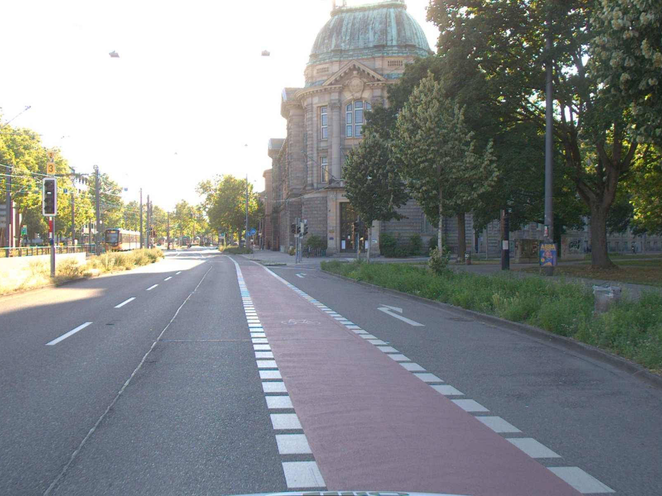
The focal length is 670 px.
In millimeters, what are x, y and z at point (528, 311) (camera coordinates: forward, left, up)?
(13774, -4052, -1234)

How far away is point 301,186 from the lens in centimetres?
7928

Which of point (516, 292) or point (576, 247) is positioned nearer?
point (516, 292)

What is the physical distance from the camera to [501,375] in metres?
8.12

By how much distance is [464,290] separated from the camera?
54.3 ft

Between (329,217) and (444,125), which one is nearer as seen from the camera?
(444,125)

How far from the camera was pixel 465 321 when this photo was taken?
1411 centimetres

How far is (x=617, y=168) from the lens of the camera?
1121 inches

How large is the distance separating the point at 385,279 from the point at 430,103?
6.21m

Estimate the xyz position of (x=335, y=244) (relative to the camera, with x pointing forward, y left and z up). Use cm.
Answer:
(6959, -50, 32)

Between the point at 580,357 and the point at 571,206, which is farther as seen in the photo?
the point at 571,206

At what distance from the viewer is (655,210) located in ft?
123

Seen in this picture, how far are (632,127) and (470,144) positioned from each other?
1818cm

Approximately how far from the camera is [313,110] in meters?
72.8

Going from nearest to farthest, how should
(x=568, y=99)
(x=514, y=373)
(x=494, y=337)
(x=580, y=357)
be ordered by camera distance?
(x=514, y=373)
(x=580, y=357)
(x=494, y=337)
(x=568, y=99)

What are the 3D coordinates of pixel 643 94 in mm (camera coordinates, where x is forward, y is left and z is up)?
(10985, -5105, 2401)

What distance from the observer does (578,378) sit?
8083 mm

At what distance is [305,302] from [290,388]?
34.5 feet

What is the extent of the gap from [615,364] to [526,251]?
109ft

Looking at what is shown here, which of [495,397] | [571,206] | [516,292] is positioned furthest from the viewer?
[571,206]

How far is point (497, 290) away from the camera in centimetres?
1588

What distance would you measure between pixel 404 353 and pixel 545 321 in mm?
3808

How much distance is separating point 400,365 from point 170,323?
5.67 m
